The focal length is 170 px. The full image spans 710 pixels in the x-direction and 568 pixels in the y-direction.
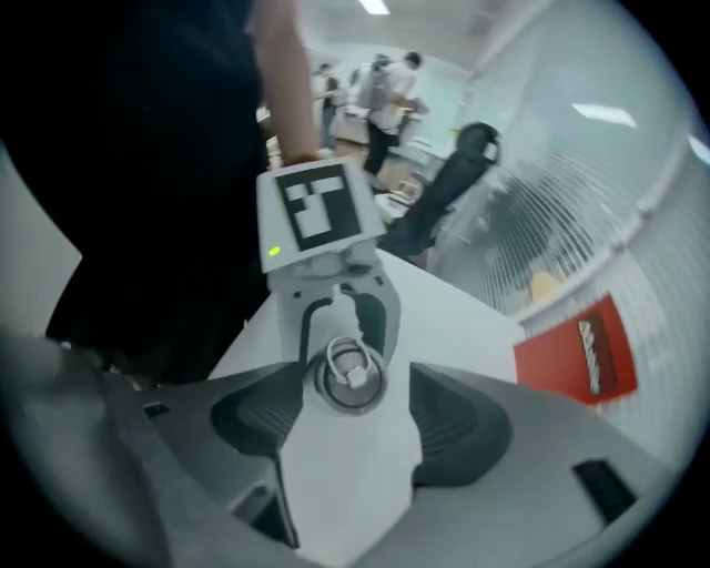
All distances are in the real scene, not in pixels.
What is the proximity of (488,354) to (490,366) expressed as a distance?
0.086ft

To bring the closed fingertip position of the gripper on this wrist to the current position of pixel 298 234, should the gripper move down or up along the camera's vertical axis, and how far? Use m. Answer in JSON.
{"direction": "up", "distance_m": 0.083}

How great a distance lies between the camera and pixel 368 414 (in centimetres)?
19.9

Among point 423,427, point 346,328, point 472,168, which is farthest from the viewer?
point 472,168

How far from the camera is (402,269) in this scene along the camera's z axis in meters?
0.36

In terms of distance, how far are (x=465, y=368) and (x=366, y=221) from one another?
32.1cm

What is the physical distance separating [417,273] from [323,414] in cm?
32.4

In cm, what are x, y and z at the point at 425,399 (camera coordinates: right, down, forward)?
(3.4, 5.8, 6.9)

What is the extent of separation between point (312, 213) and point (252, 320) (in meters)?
0.22

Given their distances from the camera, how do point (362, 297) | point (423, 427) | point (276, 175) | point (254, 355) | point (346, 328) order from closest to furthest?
point (423, 427) → point (276, 175) → point (362, 297) → point (254, 355) → point (346, 328)

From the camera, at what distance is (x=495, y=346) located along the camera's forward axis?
0.968 ft

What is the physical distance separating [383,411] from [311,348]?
14.2 centimetres

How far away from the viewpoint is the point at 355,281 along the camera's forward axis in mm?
150

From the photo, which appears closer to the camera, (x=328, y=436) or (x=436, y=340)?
(x=328, y=436)

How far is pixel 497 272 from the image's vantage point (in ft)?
1.94

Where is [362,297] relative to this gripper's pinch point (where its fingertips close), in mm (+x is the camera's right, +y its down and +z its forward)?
(14, -36, 59)

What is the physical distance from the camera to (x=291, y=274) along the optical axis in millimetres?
132

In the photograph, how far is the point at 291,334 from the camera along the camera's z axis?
0.14 m

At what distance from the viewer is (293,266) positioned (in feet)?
0.41

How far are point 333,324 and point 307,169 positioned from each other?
0.23 meters

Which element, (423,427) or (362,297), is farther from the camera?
(362,297)

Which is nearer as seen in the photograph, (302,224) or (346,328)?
(302,224)

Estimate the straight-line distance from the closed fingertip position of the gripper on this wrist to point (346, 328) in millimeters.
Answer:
167

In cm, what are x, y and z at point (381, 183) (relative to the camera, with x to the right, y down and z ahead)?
(13.6, -50.8, 79.7)

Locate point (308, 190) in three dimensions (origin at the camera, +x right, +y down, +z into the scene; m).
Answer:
(-0.029, -0.057, 0.096)

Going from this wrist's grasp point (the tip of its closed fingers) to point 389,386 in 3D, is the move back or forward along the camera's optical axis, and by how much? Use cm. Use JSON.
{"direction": "forward", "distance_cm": 12.1}

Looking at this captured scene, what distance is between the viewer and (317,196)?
3.91 inches
